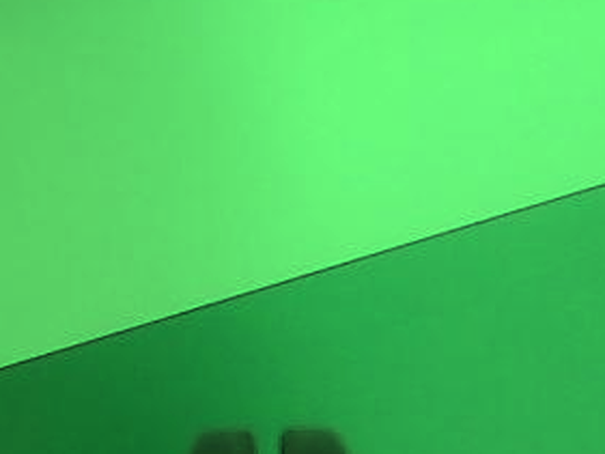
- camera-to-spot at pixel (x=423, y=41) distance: 1.9 m
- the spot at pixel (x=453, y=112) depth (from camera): 1.8 m
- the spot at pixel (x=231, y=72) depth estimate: 2.0 m
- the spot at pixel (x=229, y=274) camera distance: 1.7 m
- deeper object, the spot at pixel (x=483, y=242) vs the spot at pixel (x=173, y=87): the spot at pixel (x=173, y=87)
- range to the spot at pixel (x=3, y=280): 1.8 m
